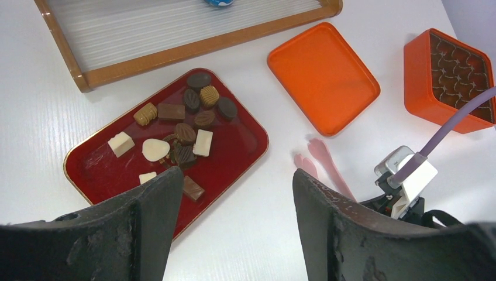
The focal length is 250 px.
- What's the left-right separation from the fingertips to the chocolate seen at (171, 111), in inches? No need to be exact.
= 4 to the left
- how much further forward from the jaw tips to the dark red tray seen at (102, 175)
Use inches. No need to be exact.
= 3
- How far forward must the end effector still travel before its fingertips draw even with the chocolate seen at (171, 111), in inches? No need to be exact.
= 7
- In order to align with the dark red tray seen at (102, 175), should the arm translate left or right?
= left
